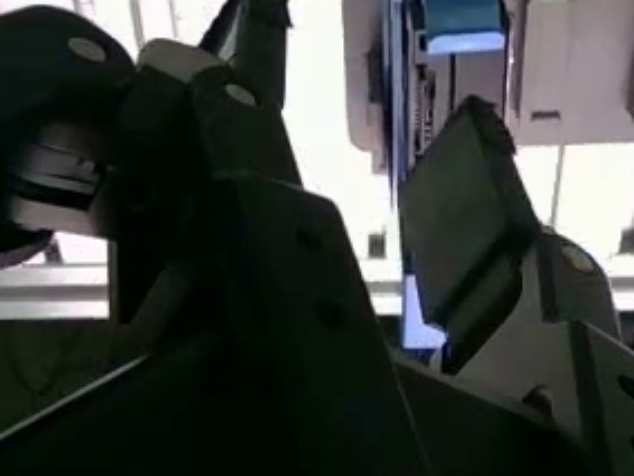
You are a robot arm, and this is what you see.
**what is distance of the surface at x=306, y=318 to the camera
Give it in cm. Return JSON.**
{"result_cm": 8.0}

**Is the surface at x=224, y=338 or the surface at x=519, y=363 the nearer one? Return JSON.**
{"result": "surface at x=224, y=338"}

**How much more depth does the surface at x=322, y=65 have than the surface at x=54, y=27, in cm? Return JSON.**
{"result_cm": 27.0}

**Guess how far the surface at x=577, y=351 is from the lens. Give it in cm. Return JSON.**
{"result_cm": 9.7}

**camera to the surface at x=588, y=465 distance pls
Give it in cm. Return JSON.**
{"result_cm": 8.3}

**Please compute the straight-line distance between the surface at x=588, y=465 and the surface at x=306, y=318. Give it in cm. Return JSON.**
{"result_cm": 2.9}

